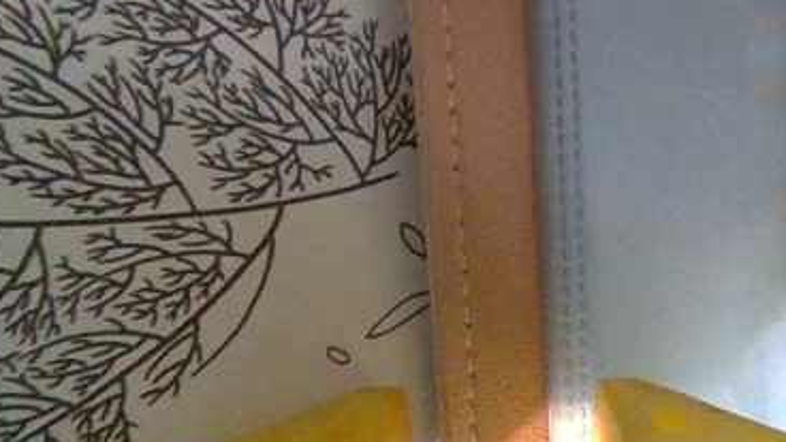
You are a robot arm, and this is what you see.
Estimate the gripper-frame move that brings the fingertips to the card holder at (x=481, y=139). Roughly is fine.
left: 0.00m, up: 0.03m and forward: 0.01m

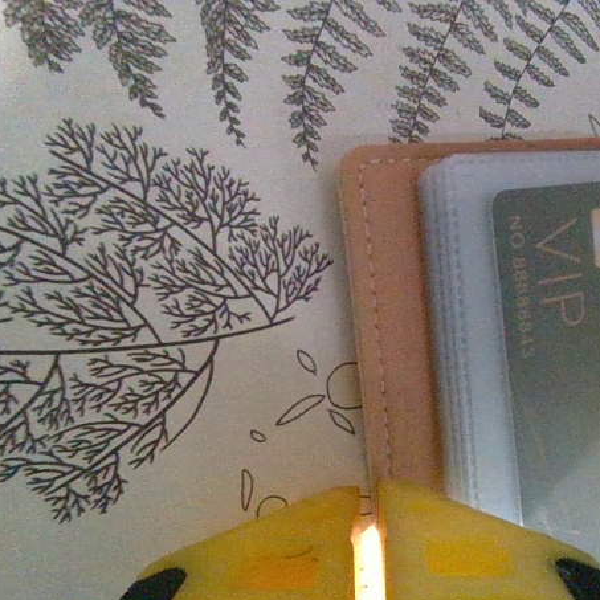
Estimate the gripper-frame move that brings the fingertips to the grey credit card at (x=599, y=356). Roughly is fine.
right: 0.04m, up: 0.02m and forward: 0.02m

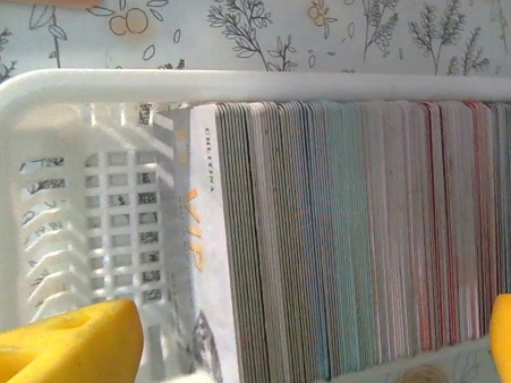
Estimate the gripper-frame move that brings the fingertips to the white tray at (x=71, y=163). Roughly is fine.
left: 0.08m, up: 0.00m and forward: 0.07m

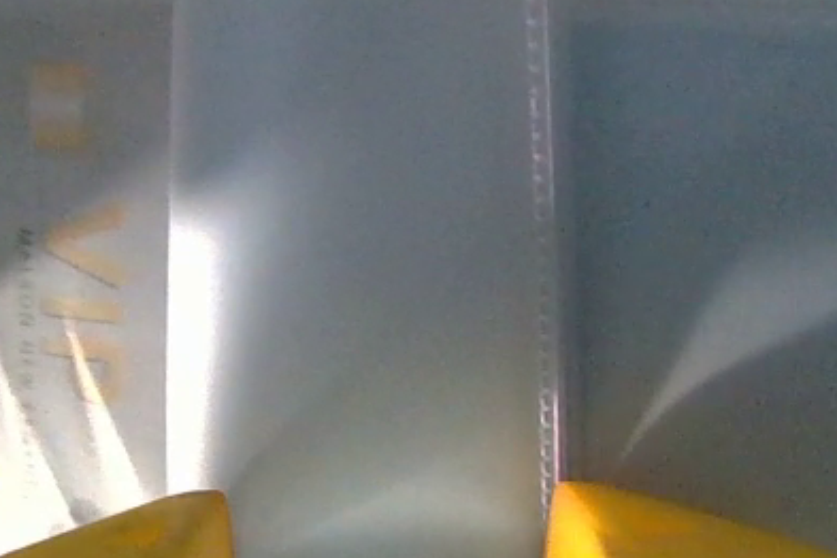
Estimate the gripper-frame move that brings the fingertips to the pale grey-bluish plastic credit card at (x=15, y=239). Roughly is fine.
left: 0.05m, up: 0.02m and forward: 0.03m

